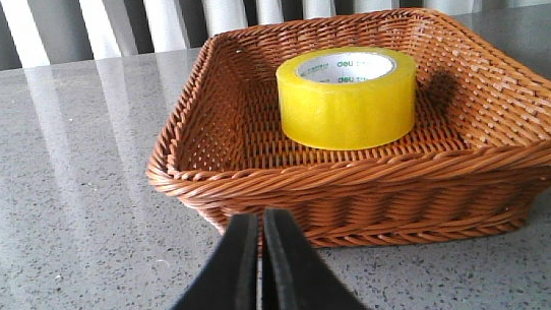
Does the tape measure more than 5.6 cm in width? (yes/no) Yes.
To end up at the tape, should the basket near [497, 133] be nudged left or right? left
